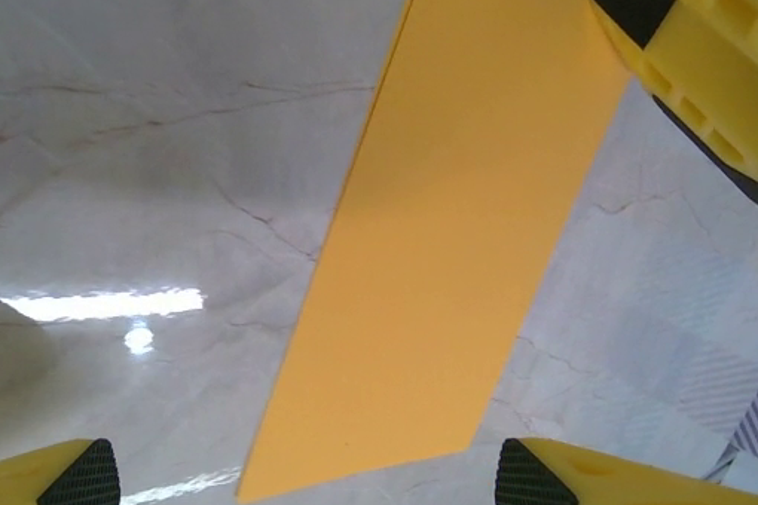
<question>Estimate how far the paper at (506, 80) sits to the left or right of the gripper tips.</question>
<answer>right 48 mm</answer>
<question>What forward distance along the approach axis separates the fingertips from the paper?</question>
<answer>73 mm</answer>
<question>up or down in the picture so the gripper points at the paper</question>
<answer>up</answer>
